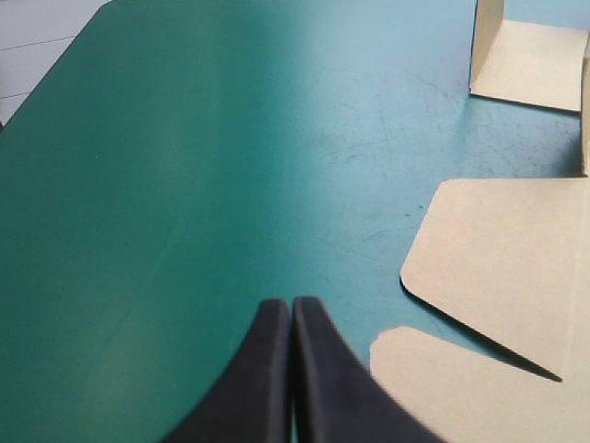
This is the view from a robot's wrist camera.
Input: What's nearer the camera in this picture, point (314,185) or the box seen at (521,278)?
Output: box seen at (521,278)
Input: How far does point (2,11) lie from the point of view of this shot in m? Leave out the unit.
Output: 1.23
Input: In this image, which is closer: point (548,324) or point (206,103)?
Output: point (548,324)
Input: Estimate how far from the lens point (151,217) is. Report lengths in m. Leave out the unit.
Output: 0.41
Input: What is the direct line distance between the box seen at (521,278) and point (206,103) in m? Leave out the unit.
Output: 0.32
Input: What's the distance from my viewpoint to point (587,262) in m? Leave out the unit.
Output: 0.36
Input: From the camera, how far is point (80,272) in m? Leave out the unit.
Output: 0.37
